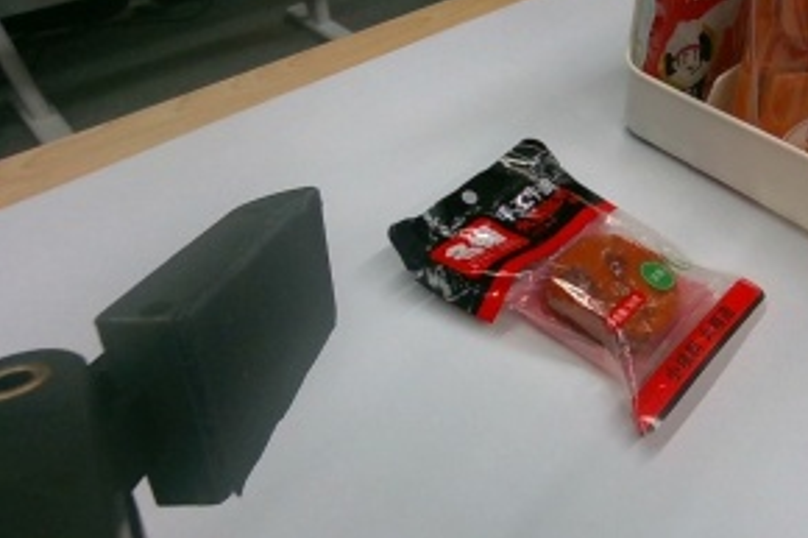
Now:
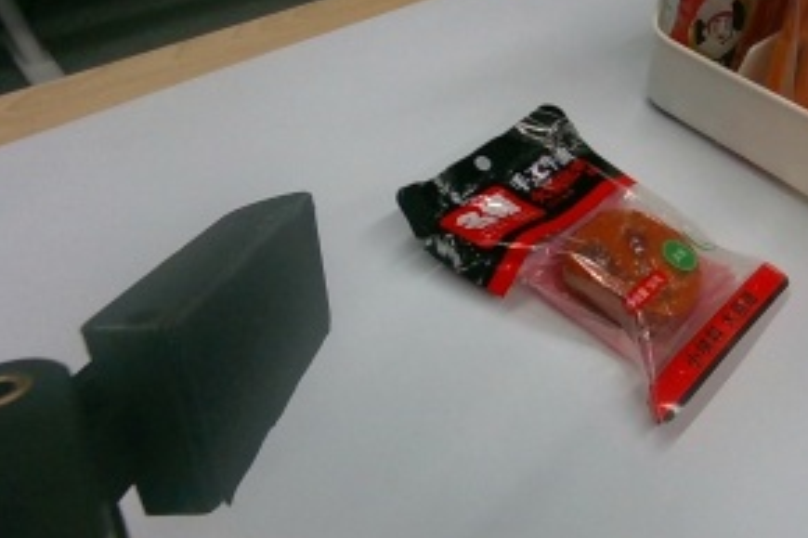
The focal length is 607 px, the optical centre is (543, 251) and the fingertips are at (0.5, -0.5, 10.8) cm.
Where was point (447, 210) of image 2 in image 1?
[437, 243]
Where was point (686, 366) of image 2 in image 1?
[667, 380]
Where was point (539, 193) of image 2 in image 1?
[523, 223]
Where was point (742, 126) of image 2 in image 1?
[714, 152]
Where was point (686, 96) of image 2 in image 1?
[661, 125]
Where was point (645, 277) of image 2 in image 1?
[624, 297]
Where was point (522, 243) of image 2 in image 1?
[507, 271]
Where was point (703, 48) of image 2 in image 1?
[674, 79]
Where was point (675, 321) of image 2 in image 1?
[655, 338]
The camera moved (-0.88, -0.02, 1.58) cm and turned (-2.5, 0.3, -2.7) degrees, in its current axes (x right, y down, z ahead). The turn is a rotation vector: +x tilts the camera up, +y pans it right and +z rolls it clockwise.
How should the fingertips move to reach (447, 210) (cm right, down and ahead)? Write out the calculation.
In image 1: (437, 243)
Lens distortion: small, but the parallax is too slight for a reliable depth
Depth ≈ 27.5 cm
Right of the camera = (x - centre x) * depth / focal length = (447 - 543) * 27.5 / 607 = -4.3 cm
Down from the camera = (y - centre y) * depth / focal length = (210 - 251) * 27.5 / 607 = -1.9 cm
Offset = (right, down, depth) - fingertips = (-4.3, -1.9, 27.5) - (0.5, -0.5, 10.8) = (-4.8, -1.4, 16.7) cm
If I closed now, would that point be between the fingertips? no
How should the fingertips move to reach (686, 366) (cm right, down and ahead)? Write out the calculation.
In image 1: (667, 380)
Lens distortion: small
Corrected for the turn = (667, 380) rotated by (2.5, -0.3, 2.7) degrees = (657, 358)
Parallax in x = 657 - 686 = -29 px
Pixels from centre = 657 - 543 = 114 px
Depth = (focal length * move right - pixels from centre * move ahead) / parallax = (607 * (-0.88) - 114 * 1.58) / (-29) = (-534.16 - 180.12) / (-29) = -714.28 / (-29) = 24.6 cm
Right of the camera = (x - centre x) * depth / focal length = (686 - 543) * 24.6 / 607 = 5.8 cm
Down from the camera = (y - centre y) * depth / focal length = (366 - 251) * 24.6 / 607 = 4.7 cm
Offset = (right, down, depth) - fingertips = (5.8, 4.7, 24.6) - (0.5, -0.5, 10.8) = (5.3, 5.2, 13.8) cm
If I closed now, would that point be between the fingertips? no
